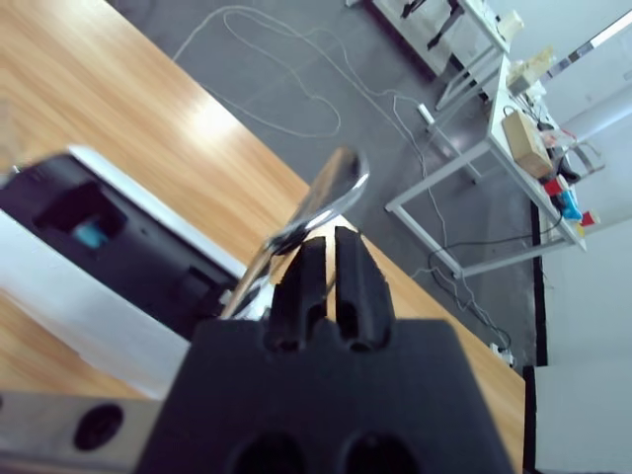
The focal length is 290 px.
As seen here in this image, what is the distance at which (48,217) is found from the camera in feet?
0.525

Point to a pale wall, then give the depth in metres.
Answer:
[602,297], 2.245 metres

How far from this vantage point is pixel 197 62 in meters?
1.513

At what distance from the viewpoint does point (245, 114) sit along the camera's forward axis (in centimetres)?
156.3

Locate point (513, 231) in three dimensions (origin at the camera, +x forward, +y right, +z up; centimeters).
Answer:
(290.0, 187.8, 19.4)

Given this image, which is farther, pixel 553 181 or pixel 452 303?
pixel 452 303

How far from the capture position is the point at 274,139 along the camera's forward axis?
63.19 inches

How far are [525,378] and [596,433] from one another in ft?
1.735

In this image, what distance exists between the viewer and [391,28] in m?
3.068

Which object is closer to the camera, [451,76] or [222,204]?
[222,204]

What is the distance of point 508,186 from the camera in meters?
3.277

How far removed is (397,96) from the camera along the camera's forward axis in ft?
8.462

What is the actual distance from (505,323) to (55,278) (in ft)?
8.503

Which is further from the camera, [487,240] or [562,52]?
[562,52]

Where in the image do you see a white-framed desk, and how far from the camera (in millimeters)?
(493,118), 1409 millimeters

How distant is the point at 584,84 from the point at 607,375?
10.421ft

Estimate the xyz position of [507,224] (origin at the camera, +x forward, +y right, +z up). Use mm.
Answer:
(2885, 1800, 261)

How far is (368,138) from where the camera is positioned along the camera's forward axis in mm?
2114

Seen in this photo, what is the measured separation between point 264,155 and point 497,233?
2723 millimetres

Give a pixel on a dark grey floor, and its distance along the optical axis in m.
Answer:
(326,69), 2.135 m

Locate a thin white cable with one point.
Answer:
[307,96]
